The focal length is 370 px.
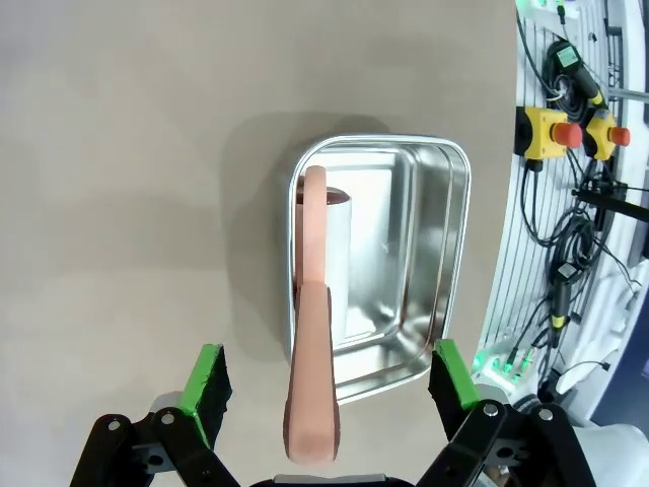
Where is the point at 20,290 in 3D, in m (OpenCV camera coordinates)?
(-0.206, 0.028, 0.189)

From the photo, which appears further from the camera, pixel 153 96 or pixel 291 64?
pixel 291 64

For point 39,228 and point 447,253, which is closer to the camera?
point 39,228

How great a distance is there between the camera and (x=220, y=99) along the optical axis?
0.208m

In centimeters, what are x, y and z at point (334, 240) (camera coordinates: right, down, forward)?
(0.6, -0.5, 21.7)

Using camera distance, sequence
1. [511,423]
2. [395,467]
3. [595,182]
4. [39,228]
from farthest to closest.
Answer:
[595,182] > [395,467] > [39,228] > [511,423]

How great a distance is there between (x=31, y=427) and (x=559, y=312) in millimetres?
894

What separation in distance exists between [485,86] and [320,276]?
22.8 centimetres

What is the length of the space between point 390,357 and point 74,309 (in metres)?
0.246

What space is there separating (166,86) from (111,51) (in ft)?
0.143

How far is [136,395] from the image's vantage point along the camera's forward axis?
249 millimetres

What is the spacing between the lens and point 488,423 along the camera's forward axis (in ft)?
0.285

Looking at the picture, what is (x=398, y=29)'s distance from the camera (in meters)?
0.236

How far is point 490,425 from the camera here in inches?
3.38

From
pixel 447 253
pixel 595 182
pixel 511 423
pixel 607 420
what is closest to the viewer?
pixel 511 423

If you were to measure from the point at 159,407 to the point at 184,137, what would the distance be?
162 millimetres

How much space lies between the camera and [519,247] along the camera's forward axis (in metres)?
0.602

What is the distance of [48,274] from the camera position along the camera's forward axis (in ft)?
0.642

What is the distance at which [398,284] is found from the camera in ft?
1.007

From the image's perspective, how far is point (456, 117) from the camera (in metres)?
0.281

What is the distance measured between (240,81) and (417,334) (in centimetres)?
23.4

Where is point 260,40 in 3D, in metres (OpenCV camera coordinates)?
(-0.040, -0.132, 0.204)

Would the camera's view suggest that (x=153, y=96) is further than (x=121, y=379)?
No
